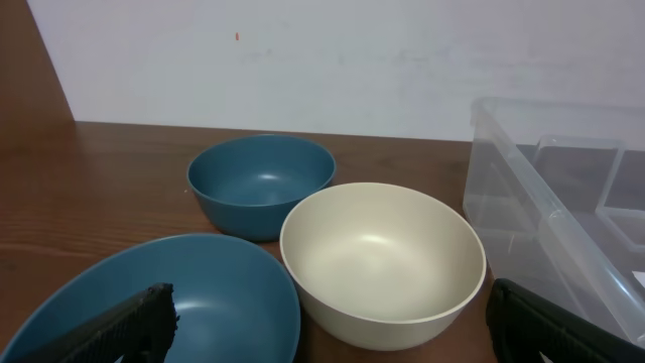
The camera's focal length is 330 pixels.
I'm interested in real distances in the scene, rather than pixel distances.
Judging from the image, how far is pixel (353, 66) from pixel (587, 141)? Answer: 34.3 centimeters
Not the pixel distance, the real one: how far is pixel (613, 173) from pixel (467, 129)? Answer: 23.9 centimeters
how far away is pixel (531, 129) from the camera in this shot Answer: 38.2 centimeters
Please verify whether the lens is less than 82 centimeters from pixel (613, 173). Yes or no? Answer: yes
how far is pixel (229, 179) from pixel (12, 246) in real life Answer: 23.5 centimeters
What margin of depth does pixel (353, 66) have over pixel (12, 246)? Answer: 20.3 centimeters
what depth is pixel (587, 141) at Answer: 38.0 centimeters
